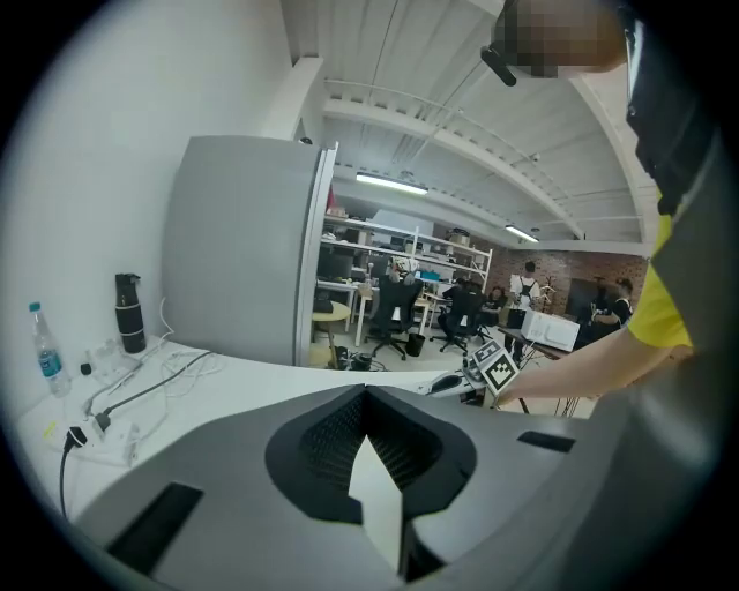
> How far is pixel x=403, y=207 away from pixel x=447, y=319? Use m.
about 2.521m
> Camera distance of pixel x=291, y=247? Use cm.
about 51.9cm
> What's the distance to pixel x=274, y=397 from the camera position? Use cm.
about 37.0cm
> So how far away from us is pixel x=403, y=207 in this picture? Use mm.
about 3500mm
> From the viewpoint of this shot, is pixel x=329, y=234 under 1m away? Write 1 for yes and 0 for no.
0
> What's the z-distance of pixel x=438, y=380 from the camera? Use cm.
about 34.2cm
